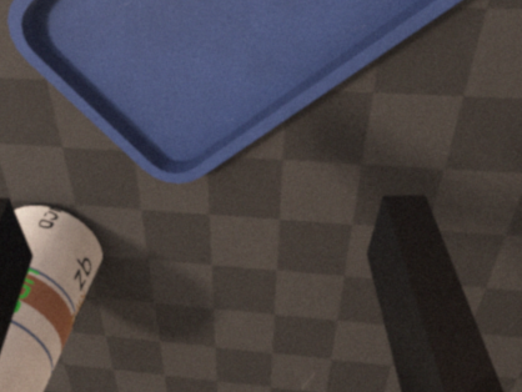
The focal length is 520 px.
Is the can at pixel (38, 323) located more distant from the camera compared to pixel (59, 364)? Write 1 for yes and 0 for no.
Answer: 0
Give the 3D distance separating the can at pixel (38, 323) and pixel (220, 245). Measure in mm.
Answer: 111
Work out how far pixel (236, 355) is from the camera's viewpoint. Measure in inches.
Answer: 14.9
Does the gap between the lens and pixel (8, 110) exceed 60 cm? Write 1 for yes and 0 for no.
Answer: 0
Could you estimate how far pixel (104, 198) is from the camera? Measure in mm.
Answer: 300
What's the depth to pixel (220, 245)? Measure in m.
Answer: 0.315
